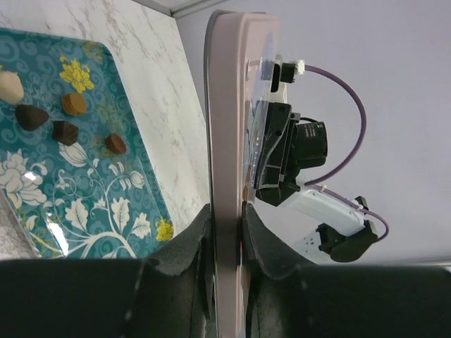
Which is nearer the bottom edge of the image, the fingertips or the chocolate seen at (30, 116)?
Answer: The fingertips.
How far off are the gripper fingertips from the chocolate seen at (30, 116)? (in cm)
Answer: Roughly 28.7 centimetres.
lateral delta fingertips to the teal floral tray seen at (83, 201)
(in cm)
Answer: 19.9 centimetres to the left.
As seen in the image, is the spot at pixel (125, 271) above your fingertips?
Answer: No.
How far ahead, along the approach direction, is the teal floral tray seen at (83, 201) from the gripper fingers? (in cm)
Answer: Roughly 12.7 centimetres.
